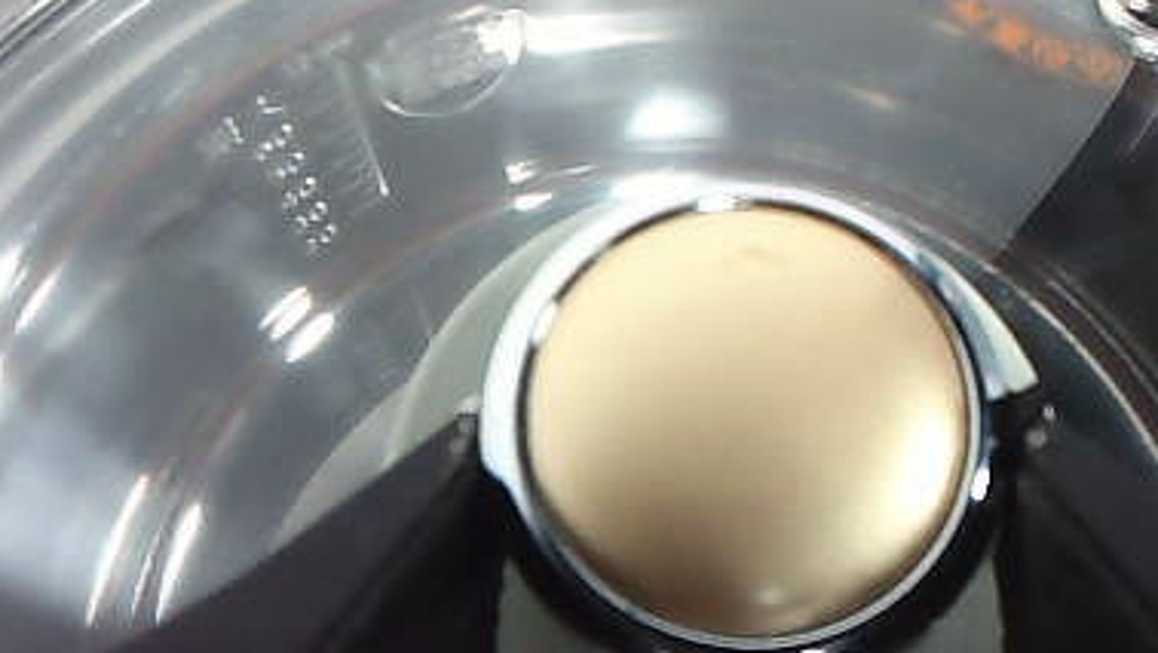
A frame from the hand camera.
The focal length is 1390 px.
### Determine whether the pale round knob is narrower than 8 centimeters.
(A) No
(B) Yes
(B) Yes

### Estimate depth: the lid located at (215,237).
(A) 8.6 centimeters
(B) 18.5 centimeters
(B) 18.5 centimeters

